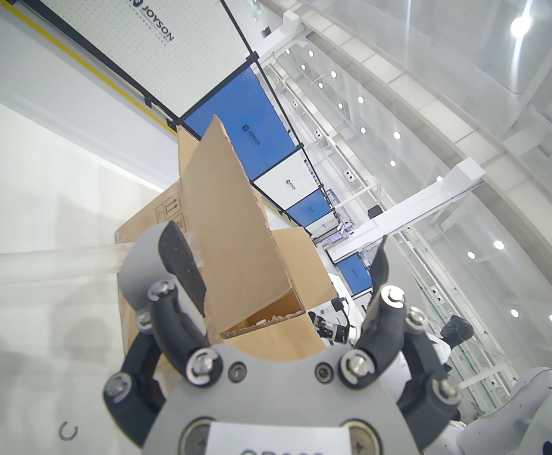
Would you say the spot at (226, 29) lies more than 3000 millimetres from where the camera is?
No.

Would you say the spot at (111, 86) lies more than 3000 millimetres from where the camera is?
No.

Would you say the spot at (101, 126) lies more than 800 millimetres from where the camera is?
Yes.

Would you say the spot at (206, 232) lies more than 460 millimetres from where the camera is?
No.

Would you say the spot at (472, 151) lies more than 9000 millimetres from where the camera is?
No.

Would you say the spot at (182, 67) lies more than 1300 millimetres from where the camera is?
Yes.

